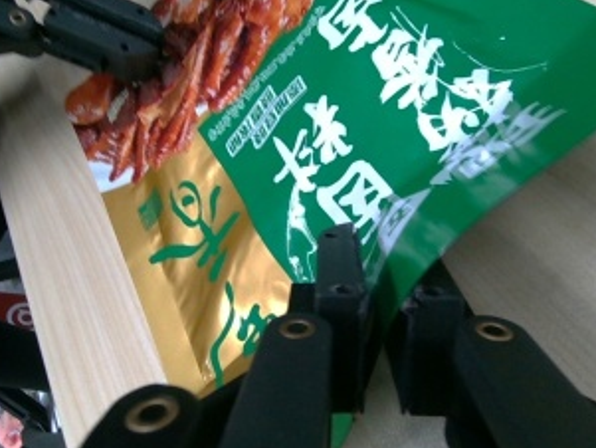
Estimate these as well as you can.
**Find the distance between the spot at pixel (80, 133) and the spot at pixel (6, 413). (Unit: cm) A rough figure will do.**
131 cm.

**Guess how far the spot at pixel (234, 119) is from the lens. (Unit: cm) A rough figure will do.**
16 cm.

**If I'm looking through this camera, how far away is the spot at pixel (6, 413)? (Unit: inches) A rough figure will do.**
47 in.

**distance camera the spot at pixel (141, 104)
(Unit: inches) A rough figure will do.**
8 in.

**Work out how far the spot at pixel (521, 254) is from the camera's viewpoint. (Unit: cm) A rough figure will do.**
11 cm.

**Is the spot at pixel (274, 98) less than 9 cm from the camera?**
No.

